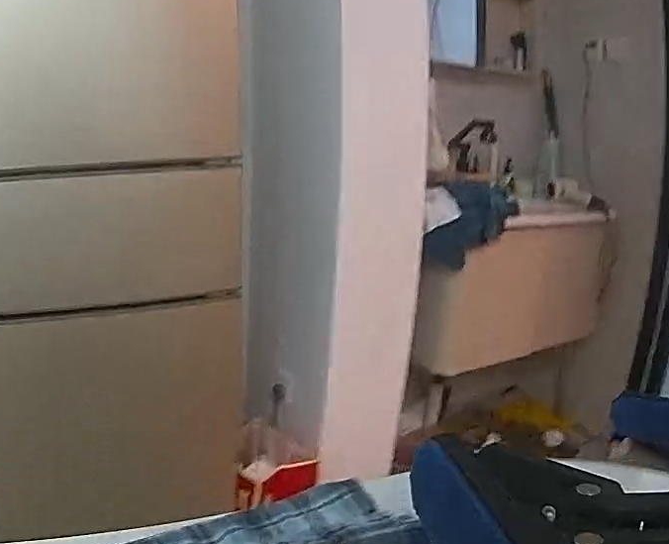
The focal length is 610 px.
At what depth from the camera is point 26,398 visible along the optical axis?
97.9 cm

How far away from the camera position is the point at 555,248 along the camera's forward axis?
170.5 centimetres

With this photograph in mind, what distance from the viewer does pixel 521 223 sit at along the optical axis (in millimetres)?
1587

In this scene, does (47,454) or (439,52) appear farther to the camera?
(439,52)

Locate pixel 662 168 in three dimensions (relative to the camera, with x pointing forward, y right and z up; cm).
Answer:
(182.4, 113.5, 32.2)

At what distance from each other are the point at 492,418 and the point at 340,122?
1.417 metres

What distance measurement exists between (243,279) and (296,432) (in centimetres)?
47.4

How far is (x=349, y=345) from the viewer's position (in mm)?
1417

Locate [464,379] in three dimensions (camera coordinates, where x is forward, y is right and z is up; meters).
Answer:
(2.274, 0.510, -0.399)

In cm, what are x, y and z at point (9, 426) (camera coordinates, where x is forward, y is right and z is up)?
(97.4, -58.1, -29.3)

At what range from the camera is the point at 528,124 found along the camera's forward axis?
84.42 inches

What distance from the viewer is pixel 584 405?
215.8cm

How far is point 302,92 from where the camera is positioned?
4.570 ft

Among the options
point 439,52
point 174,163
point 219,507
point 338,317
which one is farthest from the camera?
point 439,52

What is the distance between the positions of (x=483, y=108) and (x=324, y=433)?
48.05 inches

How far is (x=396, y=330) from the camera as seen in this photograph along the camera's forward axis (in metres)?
1.480

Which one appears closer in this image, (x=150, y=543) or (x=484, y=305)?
(x=150, y=543)

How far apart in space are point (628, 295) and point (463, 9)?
112.4 cm

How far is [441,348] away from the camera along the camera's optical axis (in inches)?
63.05

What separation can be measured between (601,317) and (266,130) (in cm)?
138.0

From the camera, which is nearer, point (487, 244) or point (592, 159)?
point (487, 244)

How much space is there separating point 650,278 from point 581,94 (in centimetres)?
68.7

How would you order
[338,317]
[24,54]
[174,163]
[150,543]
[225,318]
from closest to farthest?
[150,543], [24,54], [174,163], [225,318], [338,317]
